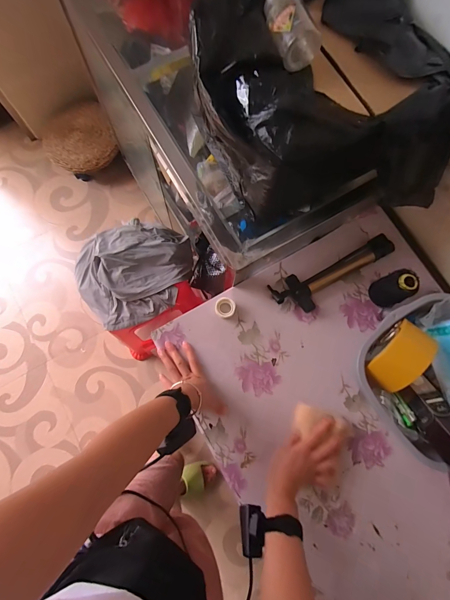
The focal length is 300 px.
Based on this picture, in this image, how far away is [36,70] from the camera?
1.324 metres

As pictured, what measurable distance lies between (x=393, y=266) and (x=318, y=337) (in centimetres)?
22.5

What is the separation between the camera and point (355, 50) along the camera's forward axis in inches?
17.46

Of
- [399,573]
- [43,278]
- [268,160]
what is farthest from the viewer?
[43,278]

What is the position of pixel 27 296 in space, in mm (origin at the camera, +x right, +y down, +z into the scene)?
(-909, -13, 1330)

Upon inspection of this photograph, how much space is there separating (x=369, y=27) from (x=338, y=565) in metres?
0.889

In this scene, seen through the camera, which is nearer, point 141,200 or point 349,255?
point 349,255

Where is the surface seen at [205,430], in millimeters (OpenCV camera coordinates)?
(-41, 261, 588)

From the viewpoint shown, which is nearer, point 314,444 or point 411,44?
point 411,44

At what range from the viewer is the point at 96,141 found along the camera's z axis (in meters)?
1.391

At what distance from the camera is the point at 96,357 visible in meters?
1.314

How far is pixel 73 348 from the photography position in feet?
4.332

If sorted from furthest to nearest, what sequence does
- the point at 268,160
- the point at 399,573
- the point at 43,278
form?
the point at 43,278 > the point at 399,573 > the point at 268,160

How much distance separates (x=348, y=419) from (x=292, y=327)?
210 millimetres

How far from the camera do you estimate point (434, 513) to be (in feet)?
1.886

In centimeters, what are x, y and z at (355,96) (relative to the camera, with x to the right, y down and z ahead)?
(17.7, -27.8, 42.3)

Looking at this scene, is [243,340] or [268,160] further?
[243,340]

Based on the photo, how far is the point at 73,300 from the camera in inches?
56.89

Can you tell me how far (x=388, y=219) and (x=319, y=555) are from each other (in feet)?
2.246

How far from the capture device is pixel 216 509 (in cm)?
115.7

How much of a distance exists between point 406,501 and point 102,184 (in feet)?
5.312

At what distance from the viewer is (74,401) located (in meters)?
1.258

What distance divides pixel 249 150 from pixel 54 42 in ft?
4.690
